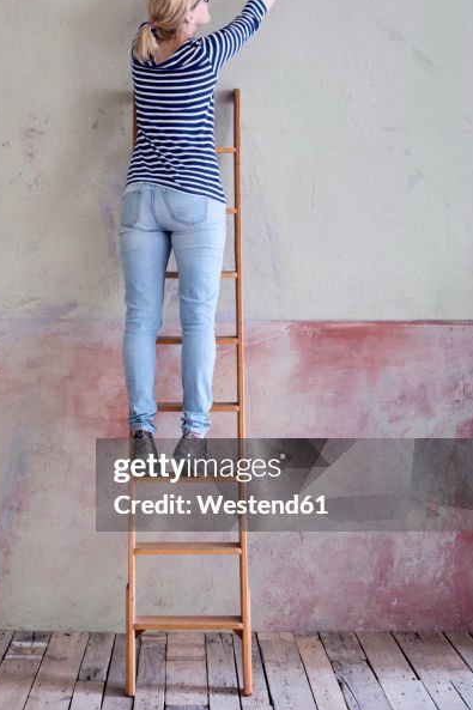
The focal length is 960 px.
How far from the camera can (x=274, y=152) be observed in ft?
11.8

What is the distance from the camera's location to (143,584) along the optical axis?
3.73 m

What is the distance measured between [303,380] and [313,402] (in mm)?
96

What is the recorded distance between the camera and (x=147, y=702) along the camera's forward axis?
3.20 metres

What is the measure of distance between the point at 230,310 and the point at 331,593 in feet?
3.79

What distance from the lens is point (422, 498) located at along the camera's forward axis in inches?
150

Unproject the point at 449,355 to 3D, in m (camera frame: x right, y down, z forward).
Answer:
(0.82, 0.00, 3.76)

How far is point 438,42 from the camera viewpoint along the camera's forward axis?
361cm

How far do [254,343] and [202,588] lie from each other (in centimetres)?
96

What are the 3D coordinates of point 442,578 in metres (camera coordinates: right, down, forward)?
(0.79, 0.86, 3.83)

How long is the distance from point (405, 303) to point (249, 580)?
48.0 inches

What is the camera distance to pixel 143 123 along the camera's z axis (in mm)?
3335

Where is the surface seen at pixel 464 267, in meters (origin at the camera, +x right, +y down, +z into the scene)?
(0.88, -0.34, 3.74)

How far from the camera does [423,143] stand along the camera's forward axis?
3.66 m

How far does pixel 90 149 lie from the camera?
11.7 feet

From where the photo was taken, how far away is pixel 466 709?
3.22 m

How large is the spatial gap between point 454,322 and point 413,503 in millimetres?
716

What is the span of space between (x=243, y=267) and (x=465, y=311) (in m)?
0.88
